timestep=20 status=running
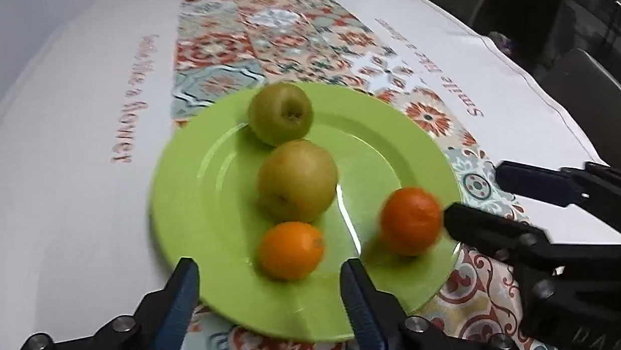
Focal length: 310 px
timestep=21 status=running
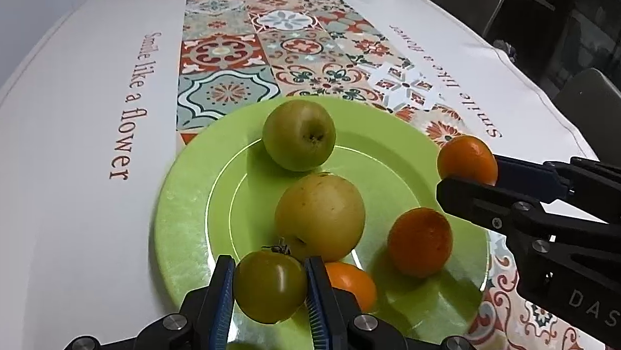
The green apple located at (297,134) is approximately 48 millimeters in width.
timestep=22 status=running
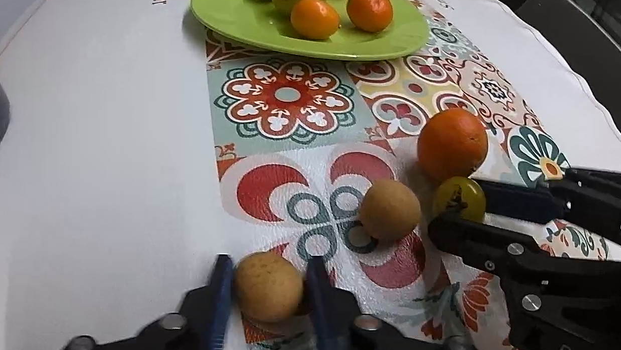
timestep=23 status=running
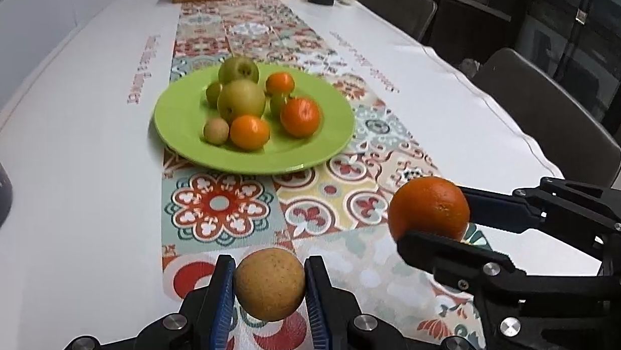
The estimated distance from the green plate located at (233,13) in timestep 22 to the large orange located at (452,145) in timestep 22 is 205 millimeters.
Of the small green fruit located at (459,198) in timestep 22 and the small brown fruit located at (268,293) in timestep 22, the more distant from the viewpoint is the small green fruit.
